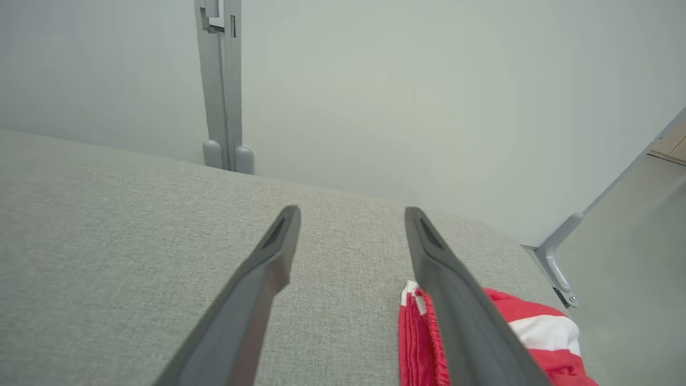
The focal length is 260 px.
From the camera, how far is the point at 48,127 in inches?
22.93

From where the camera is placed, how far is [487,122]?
1.884ft

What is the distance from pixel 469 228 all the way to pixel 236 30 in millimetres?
519

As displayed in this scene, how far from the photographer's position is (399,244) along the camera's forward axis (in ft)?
1.018

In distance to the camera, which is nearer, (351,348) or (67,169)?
(351,348)

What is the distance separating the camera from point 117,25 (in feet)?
1.519

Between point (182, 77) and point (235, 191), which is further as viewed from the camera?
point (182, 77)

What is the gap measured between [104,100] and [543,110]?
93.8cm

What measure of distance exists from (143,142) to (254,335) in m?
0.714

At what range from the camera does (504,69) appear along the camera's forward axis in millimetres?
508

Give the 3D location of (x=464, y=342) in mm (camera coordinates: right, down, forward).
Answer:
(29, 35, 61)

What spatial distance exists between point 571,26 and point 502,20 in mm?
133

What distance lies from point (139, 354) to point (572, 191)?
912mm

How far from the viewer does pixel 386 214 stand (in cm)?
35.3

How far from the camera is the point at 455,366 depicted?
63 mm

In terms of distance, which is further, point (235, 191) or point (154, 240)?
point (235, 191)

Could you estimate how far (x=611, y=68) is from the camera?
1.639 ft

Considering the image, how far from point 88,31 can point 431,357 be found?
73.8 centimetres

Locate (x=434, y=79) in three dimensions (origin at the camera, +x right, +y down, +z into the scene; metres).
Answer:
(0.185, -0.221, 0.520)

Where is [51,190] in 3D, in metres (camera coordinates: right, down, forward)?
(-0.285, -0.001, 0.248)

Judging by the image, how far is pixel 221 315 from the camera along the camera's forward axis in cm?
6.3

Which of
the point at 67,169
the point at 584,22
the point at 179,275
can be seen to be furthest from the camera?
the point at 584,22

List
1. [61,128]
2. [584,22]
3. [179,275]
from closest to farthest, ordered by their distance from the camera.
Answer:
[179,275] < [584,22] < [61,128]
